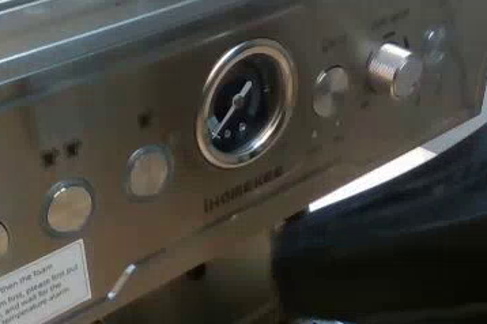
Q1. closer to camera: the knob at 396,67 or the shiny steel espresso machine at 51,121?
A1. The shiny steel espresso machine is the nearer one.

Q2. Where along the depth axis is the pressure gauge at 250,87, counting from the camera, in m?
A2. 0.282 m or so.

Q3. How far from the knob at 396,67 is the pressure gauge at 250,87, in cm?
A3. Just about 6.7 cm.

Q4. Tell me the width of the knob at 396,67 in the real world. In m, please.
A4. Just about 0.016 m.

